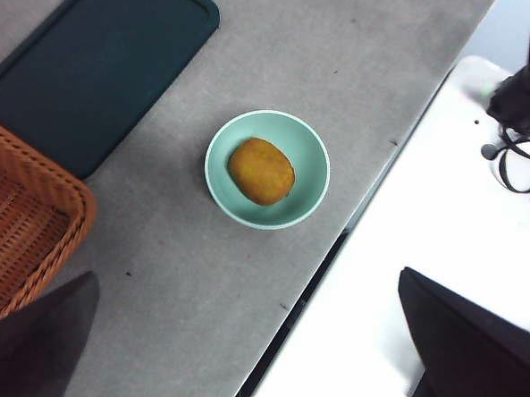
to point at the dark rectangular tray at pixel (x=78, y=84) how must the gripper move in left right and up down
Tell me briefly.
=> Slide 19.4 centimetres left and 1.5 centimetres up.
How far forward, along the gripper's axis, is the bowl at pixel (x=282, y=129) from the tips of the jaws? Tell me briefly.
=> About 30.4 centimetres, forward only.
How far left/right must the TCP travel to sit in line with the bowl? Tell me briefly.
=> Close to 3.2 centimetres right.
How far should the end effector advance along its axis to be level with the dark rectangular tray? Tell me briefly.
=> About 36.2 centimetres, forward only.
